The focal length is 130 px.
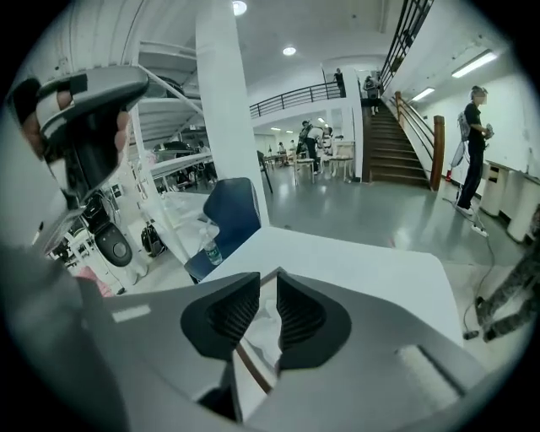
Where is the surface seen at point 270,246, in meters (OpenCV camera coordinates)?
(0.002, 0.105, 0.373)

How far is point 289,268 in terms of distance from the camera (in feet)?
0.958

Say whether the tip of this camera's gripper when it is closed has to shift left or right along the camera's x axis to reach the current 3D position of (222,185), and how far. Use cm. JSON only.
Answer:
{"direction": "left", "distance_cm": 29.6}

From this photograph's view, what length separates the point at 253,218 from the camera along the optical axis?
684mm

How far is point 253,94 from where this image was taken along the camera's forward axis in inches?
199.49

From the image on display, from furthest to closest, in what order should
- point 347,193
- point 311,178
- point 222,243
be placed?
point 311,178, point 347,193, point 222,243

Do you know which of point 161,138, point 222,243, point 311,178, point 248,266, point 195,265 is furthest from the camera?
point 311,178

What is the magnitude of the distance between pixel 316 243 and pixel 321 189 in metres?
1.825

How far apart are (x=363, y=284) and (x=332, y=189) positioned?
6.339 feet

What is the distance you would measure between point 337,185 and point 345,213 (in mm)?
922

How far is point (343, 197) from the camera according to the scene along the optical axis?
5.292 ft

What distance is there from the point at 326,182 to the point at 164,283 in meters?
2.752

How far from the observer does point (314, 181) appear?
2.375 m

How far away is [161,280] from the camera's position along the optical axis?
101.0cm

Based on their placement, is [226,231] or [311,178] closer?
[226,231]

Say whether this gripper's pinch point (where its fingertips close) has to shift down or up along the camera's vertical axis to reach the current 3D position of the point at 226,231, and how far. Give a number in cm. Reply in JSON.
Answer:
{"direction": "down", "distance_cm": 8.1}

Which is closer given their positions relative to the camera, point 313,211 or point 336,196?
point 313,211

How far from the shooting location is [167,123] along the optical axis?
83.7 cm

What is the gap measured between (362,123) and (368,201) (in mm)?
1310

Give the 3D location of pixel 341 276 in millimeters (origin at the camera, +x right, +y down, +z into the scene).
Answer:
(158, 143, 243)

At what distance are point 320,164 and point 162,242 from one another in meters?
3.348

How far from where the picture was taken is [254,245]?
1.285ft

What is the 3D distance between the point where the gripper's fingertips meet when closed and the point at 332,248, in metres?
0.284

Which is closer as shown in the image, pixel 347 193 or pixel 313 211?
pixel 313 211

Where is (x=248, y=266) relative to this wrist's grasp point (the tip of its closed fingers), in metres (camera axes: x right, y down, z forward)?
(-0.049, 0.091, 0.211)

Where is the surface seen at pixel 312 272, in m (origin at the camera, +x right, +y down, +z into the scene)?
(0.099, 0.140, 0.271)

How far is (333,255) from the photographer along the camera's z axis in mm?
301
